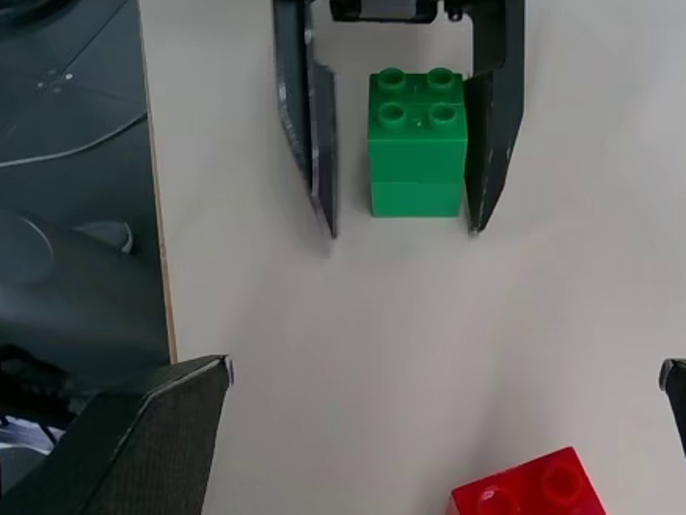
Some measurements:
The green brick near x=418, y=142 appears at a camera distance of 18.3 centimeters.
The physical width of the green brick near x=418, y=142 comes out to 3.0 centimeters.
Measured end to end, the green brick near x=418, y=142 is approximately 4.5 centimeters.
